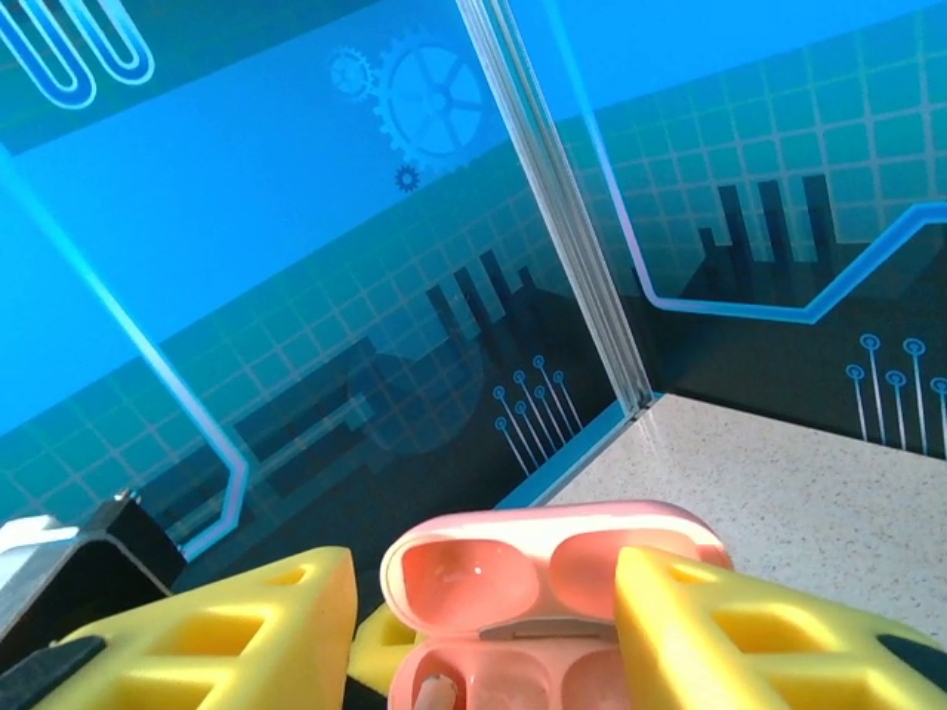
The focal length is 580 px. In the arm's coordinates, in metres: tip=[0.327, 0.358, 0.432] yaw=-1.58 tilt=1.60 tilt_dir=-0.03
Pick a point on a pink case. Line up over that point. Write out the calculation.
Pink case: pixel (508, 590)
Spot straight below the gripper: (524, 645)
Offset right in the picture ≈ 0.000 m
Offset up in the picture ≈ 0.007 m
Picture right, in the arm's axes = (cos(yaw), sin(yaw)) = (cos(-1.58), sin(-1.58)) = (-0.009, -1.000)
Picture up, in the arm's axes = (-sin(yaw), cos(yaw)) = (1.000, -0.009)
Move = offset right × picture right + offset up × picture up = 0.000 × (-0.009, -1.000) + 0.007 × (1.000, -0.009) = (0.007, 0.000) m
New position = tip + move = (0.327, 0.358) + (0.007, 0.000) = (0.334, 0.358) m
Length of the move = √(0.007² + 0.000²) = 0.007 m
Lined up to begin with (within 0.02 m)? 0.007 < 0.02, so yes
